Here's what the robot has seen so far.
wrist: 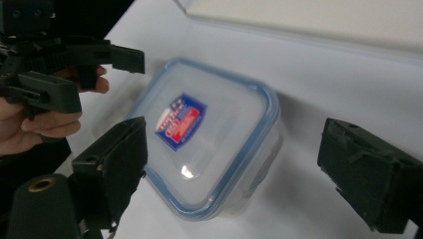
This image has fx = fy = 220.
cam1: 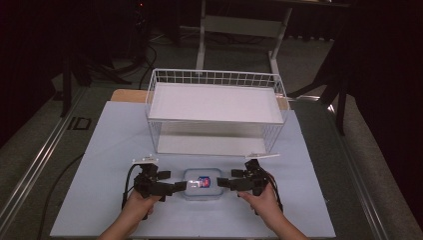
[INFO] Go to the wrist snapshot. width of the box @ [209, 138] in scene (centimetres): 12.1
